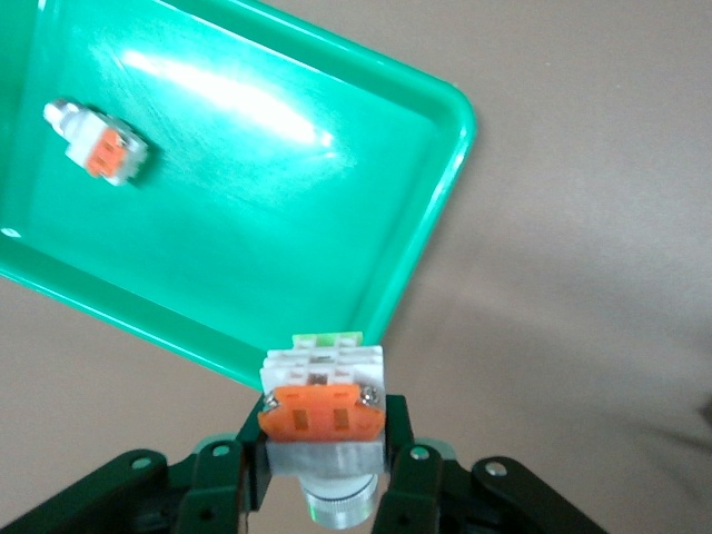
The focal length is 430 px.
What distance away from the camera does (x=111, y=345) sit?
0.36 metres

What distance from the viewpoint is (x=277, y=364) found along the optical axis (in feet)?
0.43

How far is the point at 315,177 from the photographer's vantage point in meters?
0.31

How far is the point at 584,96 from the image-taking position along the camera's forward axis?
0.29m

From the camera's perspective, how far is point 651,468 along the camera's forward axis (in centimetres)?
34.6

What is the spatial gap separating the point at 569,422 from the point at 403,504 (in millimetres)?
309

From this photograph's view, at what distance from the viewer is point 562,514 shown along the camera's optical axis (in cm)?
9.2

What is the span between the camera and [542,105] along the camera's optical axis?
0.952ft

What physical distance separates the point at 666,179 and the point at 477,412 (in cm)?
21.8

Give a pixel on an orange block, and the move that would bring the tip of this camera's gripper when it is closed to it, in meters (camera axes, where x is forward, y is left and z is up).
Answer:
(324, 404), offset (-0.045, -0.001, 0.025)

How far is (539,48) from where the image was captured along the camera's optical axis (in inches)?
11.11

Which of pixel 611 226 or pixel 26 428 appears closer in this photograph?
pixel 611 226

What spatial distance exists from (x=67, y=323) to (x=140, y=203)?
126 mm

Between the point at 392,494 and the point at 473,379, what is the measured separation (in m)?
0.27

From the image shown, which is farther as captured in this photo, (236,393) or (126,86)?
(236,393)

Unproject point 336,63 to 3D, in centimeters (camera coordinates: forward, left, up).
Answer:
(28.5, 1.5, 13.8)

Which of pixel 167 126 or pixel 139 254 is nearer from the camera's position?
pixel 167 126

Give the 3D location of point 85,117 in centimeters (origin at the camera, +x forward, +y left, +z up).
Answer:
(29.2, 18.7, 10.5)
